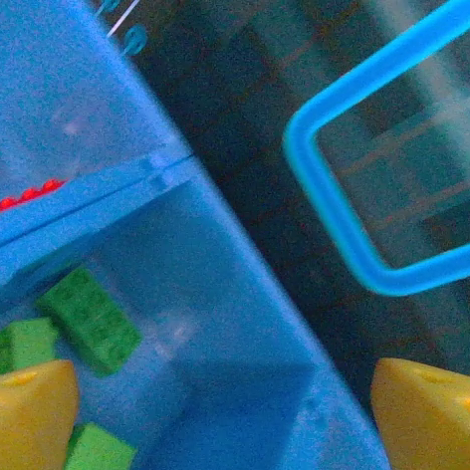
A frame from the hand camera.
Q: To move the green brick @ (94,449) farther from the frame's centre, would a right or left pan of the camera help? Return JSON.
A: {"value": "right"}
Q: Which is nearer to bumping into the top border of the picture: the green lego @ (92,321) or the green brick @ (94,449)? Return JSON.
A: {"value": "the green lego"}
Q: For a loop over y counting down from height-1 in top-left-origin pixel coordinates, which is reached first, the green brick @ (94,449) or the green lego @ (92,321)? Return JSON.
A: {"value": "the green brick"}
